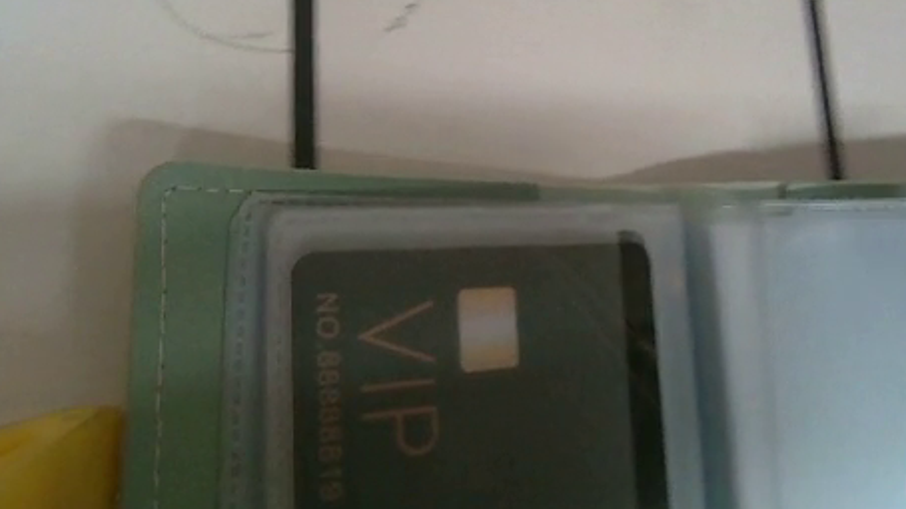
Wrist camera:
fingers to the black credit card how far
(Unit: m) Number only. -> 0.006
